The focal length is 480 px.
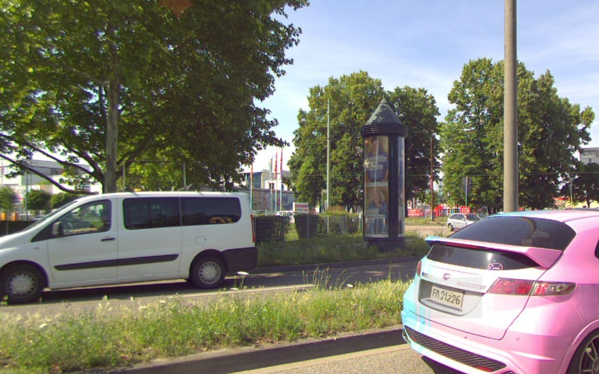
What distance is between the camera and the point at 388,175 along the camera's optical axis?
16.4 meters

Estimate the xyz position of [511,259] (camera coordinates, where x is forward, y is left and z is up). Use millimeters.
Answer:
(3571, -1649, -543)

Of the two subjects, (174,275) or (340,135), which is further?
(340,135)

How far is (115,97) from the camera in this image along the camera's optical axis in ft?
52.0

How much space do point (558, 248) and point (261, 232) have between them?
751cm

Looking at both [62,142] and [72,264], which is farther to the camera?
[62,142]

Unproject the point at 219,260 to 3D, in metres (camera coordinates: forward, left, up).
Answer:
(9.97, 1.60, -1.44)

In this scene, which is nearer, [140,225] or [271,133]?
[140,225]

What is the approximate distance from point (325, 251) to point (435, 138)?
2300 inches

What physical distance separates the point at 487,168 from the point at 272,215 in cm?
5760

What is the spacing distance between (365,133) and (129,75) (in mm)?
7931

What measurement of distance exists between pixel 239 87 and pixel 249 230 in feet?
19.4

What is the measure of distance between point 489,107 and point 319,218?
43509mm

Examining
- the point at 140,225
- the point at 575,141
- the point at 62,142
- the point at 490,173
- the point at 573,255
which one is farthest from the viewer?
the point at 575,141

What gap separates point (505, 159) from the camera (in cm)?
702

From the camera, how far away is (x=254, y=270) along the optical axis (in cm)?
1032

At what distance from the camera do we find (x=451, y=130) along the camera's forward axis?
217ft

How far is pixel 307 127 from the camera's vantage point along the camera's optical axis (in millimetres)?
76600

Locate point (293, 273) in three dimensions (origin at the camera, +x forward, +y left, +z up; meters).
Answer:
(11.47, 0.14, -1.99)

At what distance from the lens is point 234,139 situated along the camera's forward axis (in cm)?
2023

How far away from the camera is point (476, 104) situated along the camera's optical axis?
6607 cm

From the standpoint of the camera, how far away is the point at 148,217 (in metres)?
9.95

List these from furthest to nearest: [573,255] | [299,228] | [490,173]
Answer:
[490,173] > [299,228] > [573,255]
